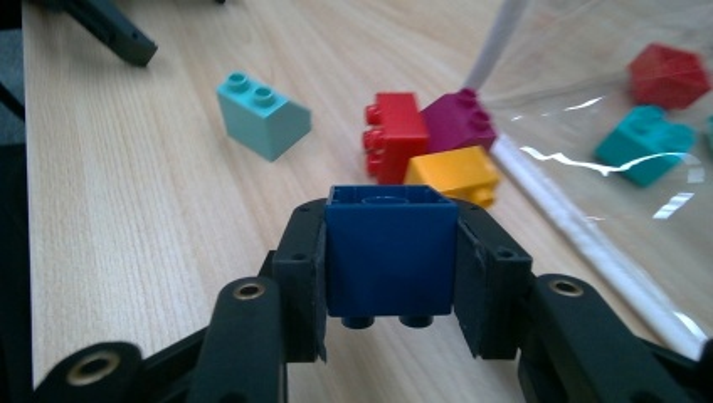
To tow the light teal brick @ (259, 115) farther from the orange brick @ (454, 175), which way should the robot drag it, left or right?
1: left
2: right
1
If the robot exchanged the positions of the light teal brick @ (259, 115) and the magenta brick @ (458, 121), would the light teal brick @ (259, 115) appear on the right or left of the magenta brick @ (458, 121)?
1: left
2: right
2
If the dark blue plastic brick @ (390, 252) and the light teal brick @ (259, 115) swapped places, would the dark blue plastic brick @ (390, 252) end up closer to the camera than it is now?
1: yes
2: no
2
